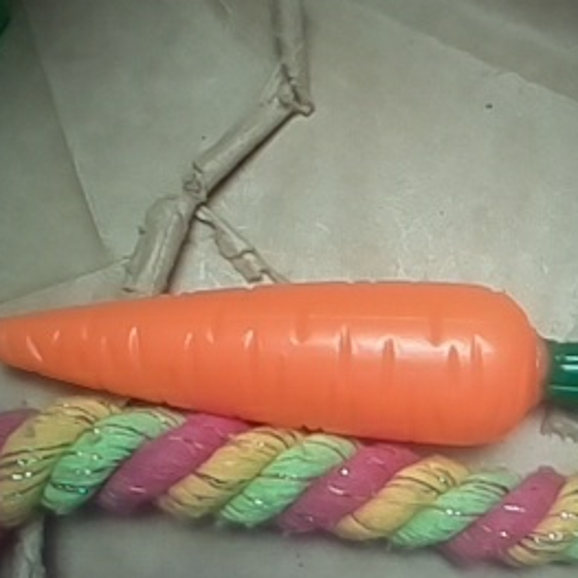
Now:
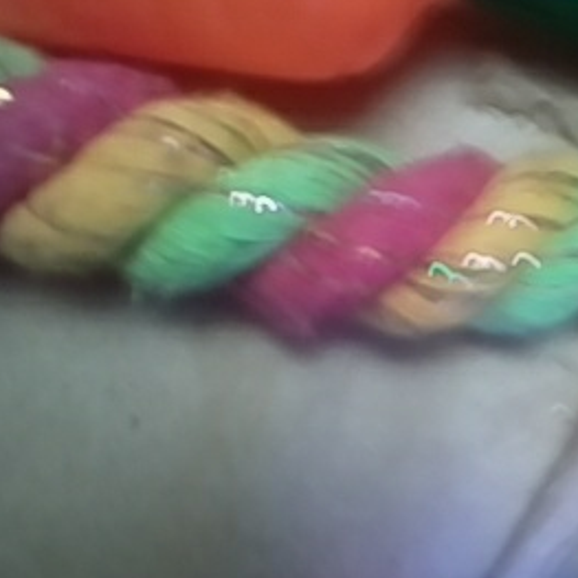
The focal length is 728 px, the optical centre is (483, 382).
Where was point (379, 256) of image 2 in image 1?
[507, 535]
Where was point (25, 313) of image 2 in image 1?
[324, 551]
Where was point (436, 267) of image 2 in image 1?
[534, 539]
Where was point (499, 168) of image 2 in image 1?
[563, 483]
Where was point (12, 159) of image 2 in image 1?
[349, 499]
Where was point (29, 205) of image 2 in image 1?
[354, 517]
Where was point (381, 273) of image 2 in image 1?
[508, 541]
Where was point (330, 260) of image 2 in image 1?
[485, 537]
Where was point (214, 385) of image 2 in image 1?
out of view
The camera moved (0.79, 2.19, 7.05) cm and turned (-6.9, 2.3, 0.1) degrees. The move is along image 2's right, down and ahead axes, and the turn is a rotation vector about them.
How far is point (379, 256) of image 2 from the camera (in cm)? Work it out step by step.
Same point in image 1: (507, 535)
Lens distortion: small
Without the rotation = (507, 535) rotated by (6.9, -2.3, -0.1) degrees = (478, 445)
Parallax in y = 445 - 256 = 189 px
Pixels from centre = 445 - 382 = 63 px
Depth = (focal length * move down - pixels from centre * move ahead) / parallax = (728 * 2.19 - 63 * 7.05) / 189 = (1594.32 - 444.15) / 189 = 1150.17 / 189 = 6.1 cm
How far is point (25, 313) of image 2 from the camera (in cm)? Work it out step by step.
Same point in image 1: (324, 551)
Lens distortion: too large to triangulate
Depth: about 6.6 cm
